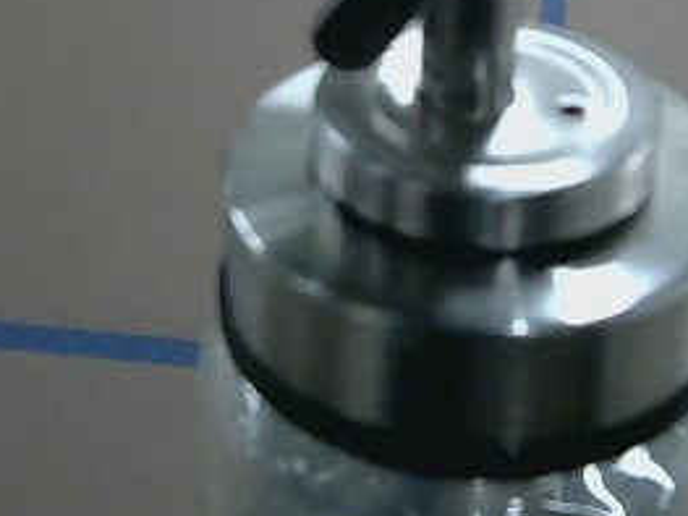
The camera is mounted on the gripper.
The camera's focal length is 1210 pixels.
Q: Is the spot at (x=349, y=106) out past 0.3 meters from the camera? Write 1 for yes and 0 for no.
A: 0
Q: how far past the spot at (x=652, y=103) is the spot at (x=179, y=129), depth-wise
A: 0.304 meters
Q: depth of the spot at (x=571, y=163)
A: 0.105 meters
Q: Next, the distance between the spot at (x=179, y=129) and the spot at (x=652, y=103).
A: 0.317 meters
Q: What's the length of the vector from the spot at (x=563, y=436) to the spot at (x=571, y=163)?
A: 0.024 meters
